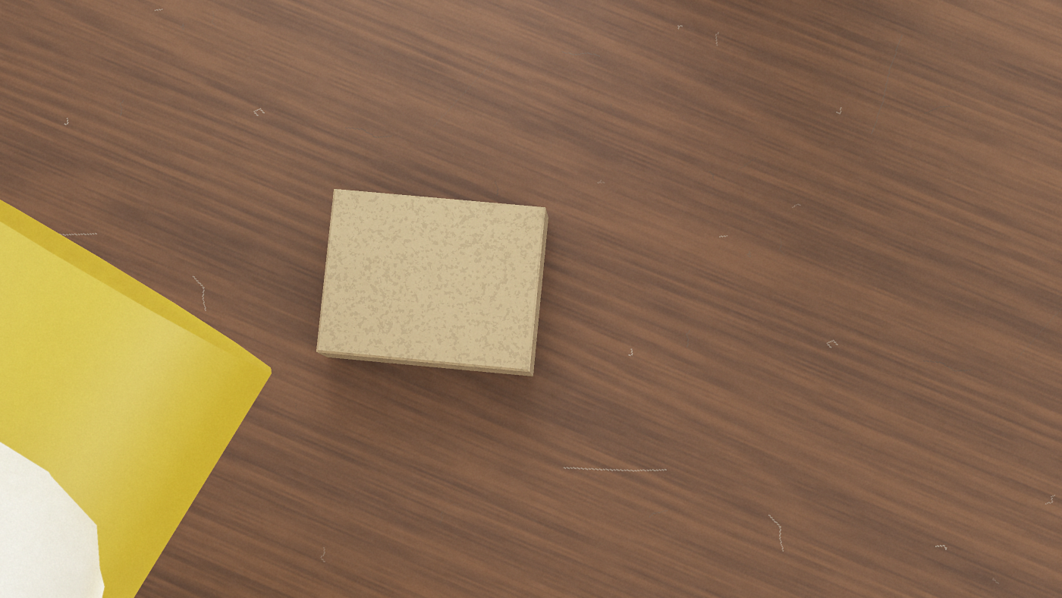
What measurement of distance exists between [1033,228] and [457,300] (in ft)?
0.697

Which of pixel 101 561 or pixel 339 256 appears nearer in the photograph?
pixel 101 561

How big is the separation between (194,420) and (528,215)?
0.874 ft

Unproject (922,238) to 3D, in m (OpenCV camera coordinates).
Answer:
(0.143, -0.022, 0.665)

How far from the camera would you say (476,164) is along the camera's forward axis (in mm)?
676

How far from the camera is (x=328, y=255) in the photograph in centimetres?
64.9

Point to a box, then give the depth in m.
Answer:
(433, 282), 0.646 m

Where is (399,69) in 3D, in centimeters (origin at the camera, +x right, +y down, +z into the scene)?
(-4.9, -8.6, 68.2)

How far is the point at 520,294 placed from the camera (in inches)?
25.35

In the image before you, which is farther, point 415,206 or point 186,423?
point 415,206

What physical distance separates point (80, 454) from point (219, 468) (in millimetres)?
292

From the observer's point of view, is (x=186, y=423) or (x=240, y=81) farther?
(x=240, y=81)

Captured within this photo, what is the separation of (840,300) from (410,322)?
0.517ft

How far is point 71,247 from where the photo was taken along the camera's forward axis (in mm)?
443

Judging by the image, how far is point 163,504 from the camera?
1.326 ft

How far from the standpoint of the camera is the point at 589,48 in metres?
0.679

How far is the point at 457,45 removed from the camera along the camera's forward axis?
0.682 meters

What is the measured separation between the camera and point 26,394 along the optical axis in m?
0.373
